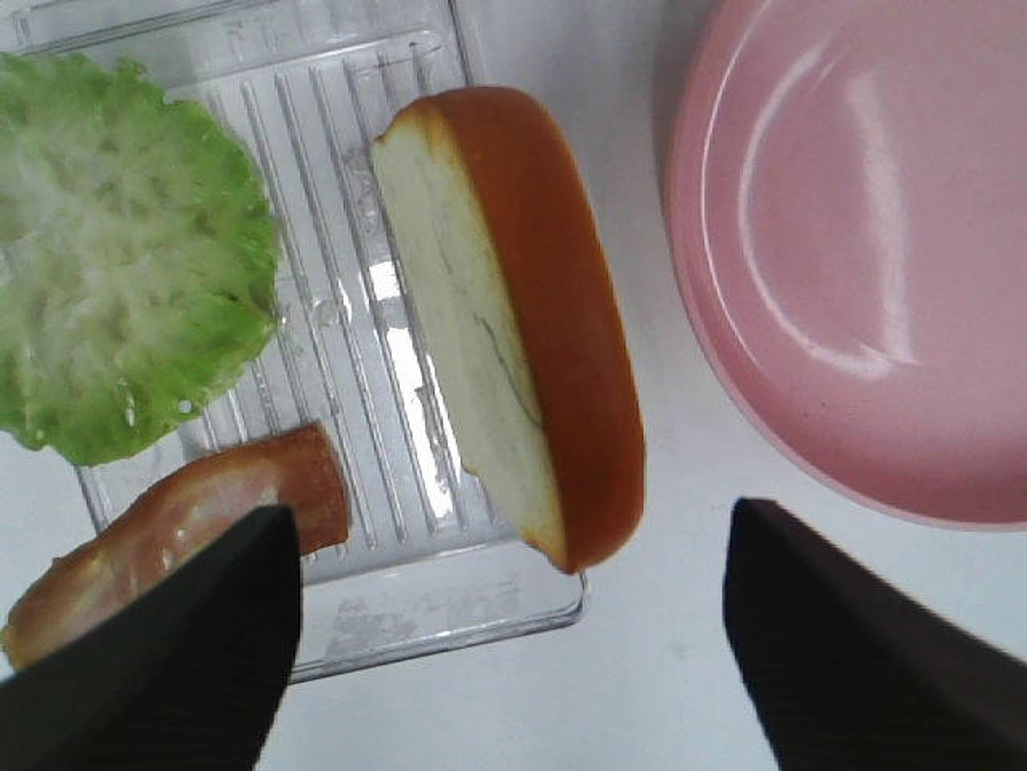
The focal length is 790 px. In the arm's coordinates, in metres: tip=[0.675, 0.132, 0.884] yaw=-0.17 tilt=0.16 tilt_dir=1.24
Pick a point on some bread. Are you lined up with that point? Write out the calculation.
Bread: pixel (487, 204)
Going straight down, the gripper lands at: (500, 456)
Error right in the image ≈ -0.004 m
Error up in the image ≈ 0.052 m
Image right, in the arm's axes = (cos(yaw), sin(yaw)) = (cos(-0.17), sin(-0.17)) = (0.986, -0.169)
Image up, in the arm's axes = (-sin(yaw), cos(yaw)) = (0.169, 0.986)
Move = error right × image right + error up × image up = -0.004 × (0.986, -0.169) + 0.052 × (0.169, 0.986) = (0.005, 0.052) m
Goal = tip + move = (0.675, 0.132) + (0.005, 0.052) = (0.680, 0.184) m
Distance to move = √(0.005² + 0.052²) = 0.052 m
Lined up (within 0.02 m)? 0.052 ≥ 0.02, so no
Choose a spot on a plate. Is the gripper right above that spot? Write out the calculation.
Plate: pixel (846, 175)
Going straight down, the gripper lands at: (500, 456)
Error right in the image ≈ 0.112 m
Error up in the image ≈ 0.060 m
Image right, in the arm's axes = (cos(yaw), sin(yaw)) = (cos(-0.17), sin(-0.17)) = (0.986, -0.169)
Image up, in the arm's axes = (-sin(yaw), cos(yaw)) = (0.169, 0.986)
Move = error right × image right + error up × image up = 0.112 × (0.986, -0.169) + 0.060 × (0.169, 0.986) = (0.121, 0.040) m
Goal = tip + move = (0.675, 0.132) + (0.121, 0.040) = (0.796, 0.172) m
Distance to move = √(0.121² + 0.040²) = 0.127 m
Lined up (within 0.02 m)? 0.127 ≥ 0.02, so no
